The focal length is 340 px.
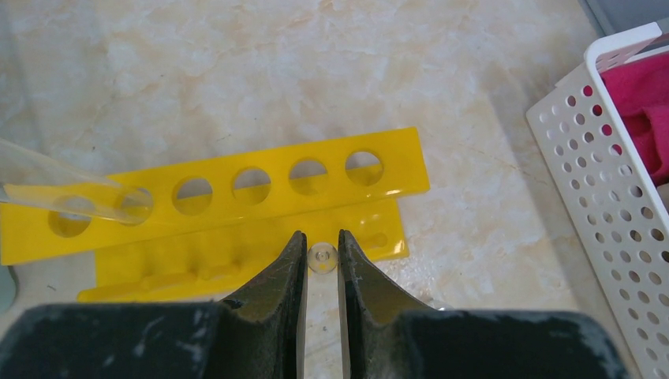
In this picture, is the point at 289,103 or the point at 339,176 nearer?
the point at 339,176

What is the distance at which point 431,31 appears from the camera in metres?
0.317

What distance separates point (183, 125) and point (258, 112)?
6.3 cm

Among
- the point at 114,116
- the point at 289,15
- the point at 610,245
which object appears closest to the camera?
the point at 610,245

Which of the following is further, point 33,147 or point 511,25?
point 511,25

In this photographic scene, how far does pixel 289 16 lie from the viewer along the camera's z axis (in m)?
0.310

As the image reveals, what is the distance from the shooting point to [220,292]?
258 mm

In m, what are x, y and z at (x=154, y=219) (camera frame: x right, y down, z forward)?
(-0.096, 0.014, 0.180)

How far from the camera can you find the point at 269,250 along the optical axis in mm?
256

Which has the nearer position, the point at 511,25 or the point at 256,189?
the point at 256,189

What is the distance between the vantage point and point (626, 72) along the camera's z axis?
0.263 meters

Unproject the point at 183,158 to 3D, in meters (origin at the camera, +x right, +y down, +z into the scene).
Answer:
(-0.124, -0.027, 0.279)

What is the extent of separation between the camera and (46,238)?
0.573 ft

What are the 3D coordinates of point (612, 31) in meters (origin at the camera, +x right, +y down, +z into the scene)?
(0.271, -0.156, 0.329)

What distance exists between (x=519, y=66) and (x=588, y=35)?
0.273ft

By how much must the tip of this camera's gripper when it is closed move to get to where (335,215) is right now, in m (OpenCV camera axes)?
(0.005, -0.002, 0.115)

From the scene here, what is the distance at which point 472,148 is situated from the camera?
0.297m

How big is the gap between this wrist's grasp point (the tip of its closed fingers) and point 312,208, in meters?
0.040

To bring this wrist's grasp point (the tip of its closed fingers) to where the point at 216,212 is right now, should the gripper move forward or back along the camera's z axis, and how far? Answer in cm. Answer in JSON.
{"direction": "forward", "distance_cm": 3.4}

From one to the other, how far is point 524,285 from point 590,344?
0.284 m

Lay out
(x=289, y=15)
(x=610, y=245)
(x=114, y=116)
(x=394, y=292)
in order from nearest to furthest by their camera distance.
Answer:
(x=394, y=292) < (x=610, y=245) < (x=114, y=116) < (x=289, y=15)

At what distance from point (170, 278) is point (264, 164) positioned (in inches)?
4.64

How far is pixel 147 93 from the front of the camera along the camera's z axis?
287 mm

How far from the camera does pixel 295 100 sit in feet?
0.968

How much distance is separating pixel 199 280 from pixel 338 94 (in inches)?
7.43

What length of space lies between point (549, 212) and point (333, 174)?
0.212m

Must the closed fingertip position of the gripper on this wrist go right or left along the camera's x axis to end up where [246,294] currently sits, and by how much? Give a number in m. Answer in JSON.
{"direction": "left", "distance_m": 0.017}
